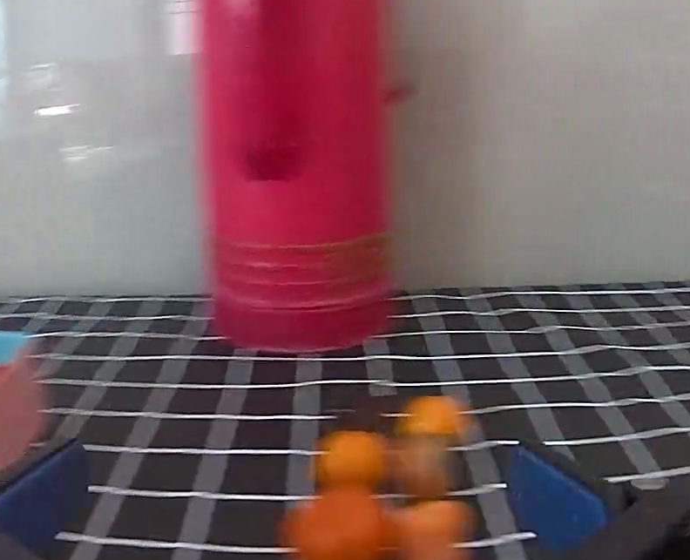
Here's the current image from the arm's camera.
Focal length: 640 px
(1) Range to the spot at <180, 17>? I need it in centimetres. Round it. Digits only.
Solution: 51
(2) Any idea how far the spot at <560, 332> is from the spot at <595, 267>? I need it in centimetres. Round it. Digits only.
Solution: 15
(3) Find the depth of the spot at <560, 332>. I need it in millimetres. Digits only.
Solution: 472
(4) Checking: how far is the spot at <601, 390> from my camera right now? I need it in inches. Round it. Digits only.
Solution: 15
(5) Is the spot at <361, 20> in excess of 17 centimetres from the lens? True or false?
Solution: true
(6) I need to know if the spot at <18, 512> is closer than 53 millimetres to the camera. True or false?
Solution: false
